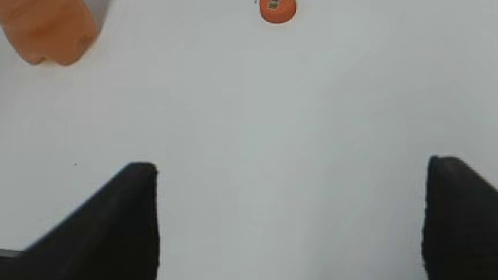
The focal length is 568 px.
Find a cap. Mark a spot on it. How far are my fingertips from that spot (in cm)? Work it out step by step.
Where the fingertips would meet: at (293, 203), depth ≈ 12.1 cm
Cap: at (275, 4), depth ≈ 44.5 cm
Ahead = object depth − fingertip depth = 44.5 − 12.1 = 32.4 cm
Right of the fingertips ≈ -1.7 cm
Down from the fingertips ≈ -8.8 cm
Distance = √(ahead² + right² + down²) = √(32.4² + (-1.7)² + (-8.8)²) = 33.6 cm
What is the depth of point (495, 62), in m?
0.418
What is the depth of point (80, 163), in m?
0.393
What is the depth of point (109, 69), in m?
0.437
